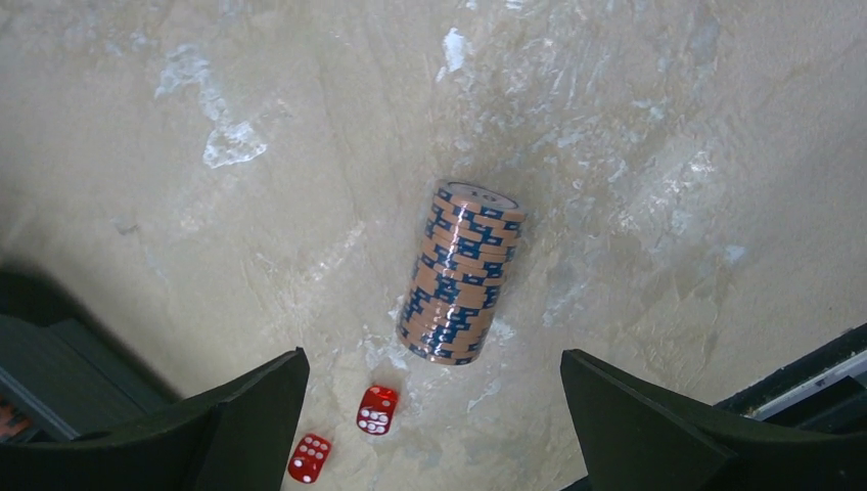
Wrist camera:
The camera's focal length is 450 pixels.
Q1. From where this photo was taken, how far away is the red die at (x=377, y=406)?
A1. About 0.22 metres.

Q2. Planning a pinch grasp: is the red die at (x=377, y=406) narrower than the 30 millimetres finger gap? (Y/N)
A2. Y.

